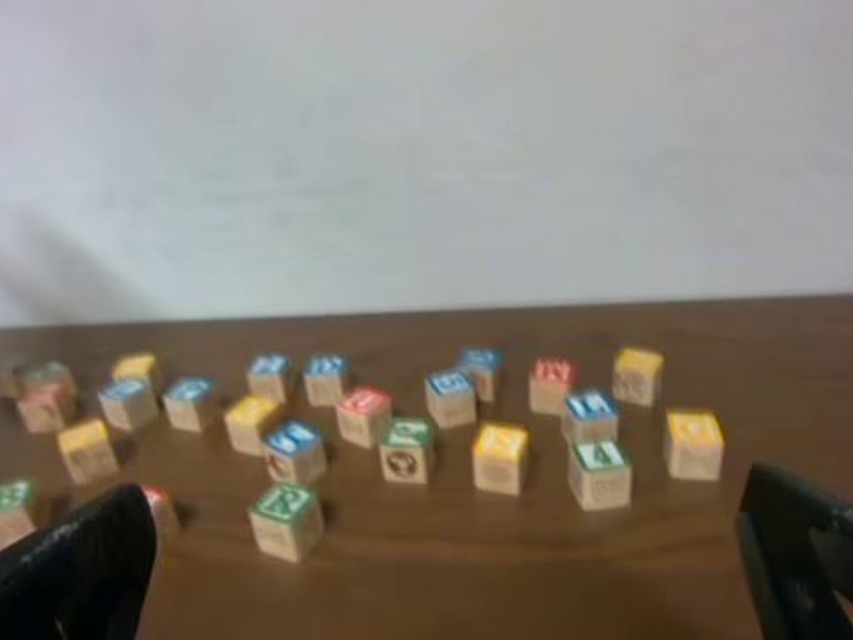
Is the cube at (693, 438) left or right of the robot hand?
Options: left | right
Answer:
right
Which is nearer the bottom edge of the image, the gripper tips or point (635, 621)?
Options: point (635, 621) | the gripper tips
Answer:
point (635, 621)
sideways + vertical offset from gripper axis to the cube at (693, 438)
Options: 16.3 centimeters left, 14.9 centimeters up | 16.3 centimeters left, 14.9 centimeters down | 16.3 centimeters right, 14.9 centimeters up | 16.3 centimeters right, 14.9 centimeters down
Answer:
16.3 centimeters right, 14.9 centimeters down
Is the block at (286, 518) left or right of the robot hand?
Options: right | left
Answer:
left
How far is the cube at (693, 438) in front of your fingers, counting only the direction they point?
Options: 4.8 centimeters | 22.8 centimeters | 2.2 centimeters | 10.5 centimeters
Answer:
22.8 centimeters
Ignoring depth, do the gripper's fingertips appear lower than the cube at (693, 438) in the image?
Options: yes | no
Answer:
yes
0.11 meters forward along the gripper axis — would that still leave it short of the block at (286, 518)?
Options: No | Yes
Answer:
Yes
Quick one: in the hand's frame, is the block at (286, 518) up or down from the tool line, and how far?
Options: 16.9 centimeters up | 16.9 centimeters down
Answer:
16.9 centimeters down
